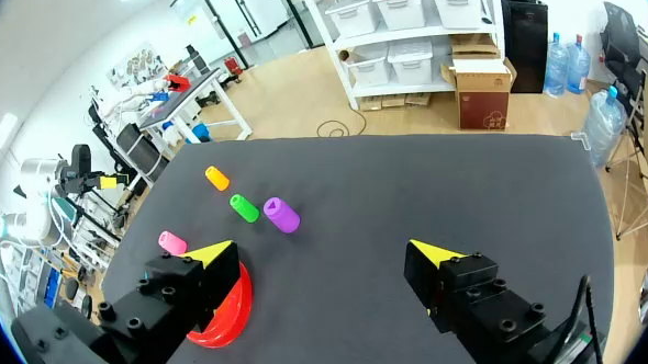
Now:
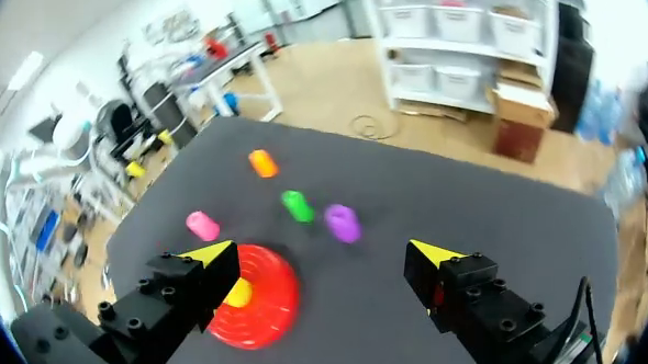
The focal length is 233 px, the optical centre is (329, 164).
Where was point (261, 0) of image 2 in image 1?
[218, 26]
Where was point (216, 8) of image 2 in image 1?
[176, 41]
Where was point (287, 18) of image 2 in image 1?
[245, 40]
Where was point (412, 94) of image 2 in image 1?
[371, 90]
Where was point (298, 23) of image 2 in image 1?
[256, 44]
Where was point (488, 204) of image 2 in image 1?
[428, 167]
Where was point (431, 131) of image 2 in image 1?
[396, 121]
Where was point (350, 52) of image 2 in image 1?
[308, 62]
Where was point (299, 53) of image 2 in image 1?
[261, 73]
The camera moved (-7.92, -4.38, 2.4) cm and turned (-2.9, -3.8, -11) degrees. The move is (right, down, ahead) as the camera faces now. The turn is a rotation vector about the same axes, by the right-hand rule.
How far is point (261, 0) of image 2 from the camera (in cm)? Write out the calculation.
Match in image 1: (218, 26)
Lens distortion: too large to triangulate
Depth ~ 375.5 cm
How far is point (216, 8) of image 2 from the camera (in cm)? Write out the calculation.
Match in image 1: (176, 41)
Lens distortion: too large to triangulate
Depth ~ 355.3 cm
